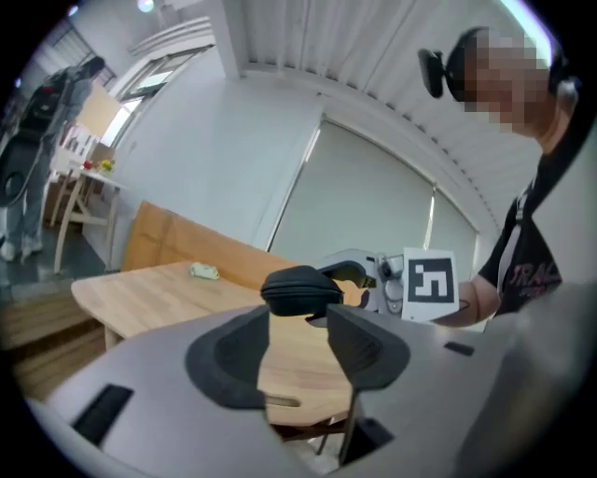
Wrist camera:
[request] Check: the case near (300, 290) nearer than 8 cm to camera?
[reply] no
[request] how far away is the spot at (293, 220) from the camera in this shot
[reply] Its depth is about 116.5 cm.
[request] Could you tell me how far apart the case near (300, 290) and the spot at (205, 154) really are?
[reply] Around 131.8 cm, point to point.
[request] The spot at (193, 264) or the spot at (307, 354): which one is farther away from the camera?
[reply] Probably the spot at (193, 264).
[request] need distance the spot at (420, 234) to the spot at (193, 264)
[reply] I get 218.5 cm.
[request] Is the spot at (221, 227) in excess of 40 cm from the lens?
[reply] yes
